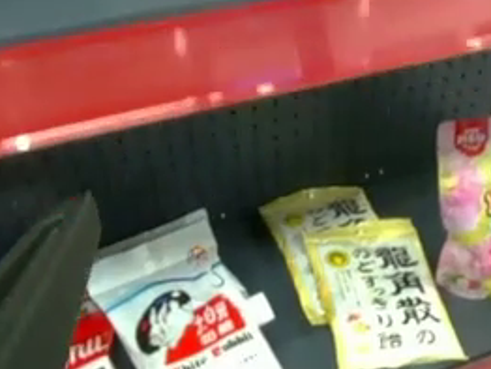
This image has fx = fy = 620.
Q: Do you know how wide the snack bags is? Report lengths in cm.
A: 12.0cm
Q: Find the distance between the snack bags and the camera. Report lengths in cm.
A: 65.1cm
